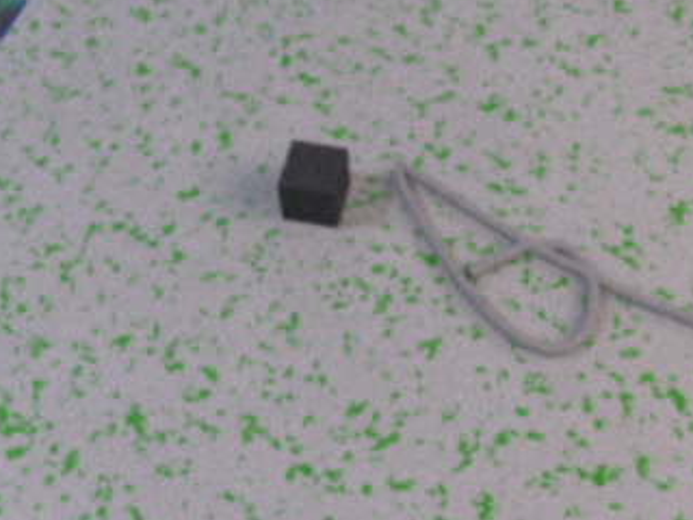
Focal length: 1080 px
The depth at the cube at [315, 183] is 43.6 centimeters.
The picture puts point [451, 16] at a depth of 51.7 centimeters.
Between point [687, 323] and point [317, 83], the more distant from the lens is point [317, 83].
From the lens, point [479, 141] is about 47.5 centimeters away.
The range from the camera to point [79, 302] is 43.9 centimeters.
